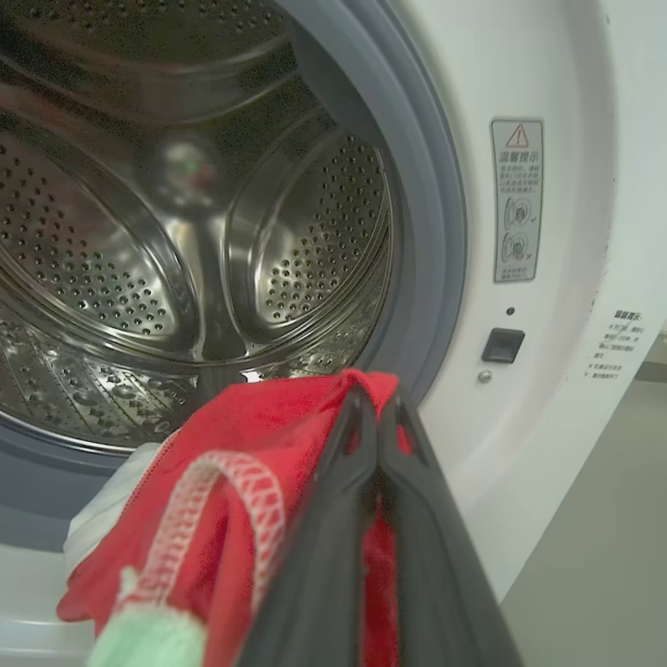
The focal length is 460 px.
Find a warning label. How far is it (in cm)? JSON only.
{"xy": [518, 135], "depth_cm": 20.6}
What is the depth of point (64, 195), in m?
0.463
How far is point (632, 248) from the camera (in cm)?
23.5
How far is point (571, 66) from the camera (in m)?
0.191
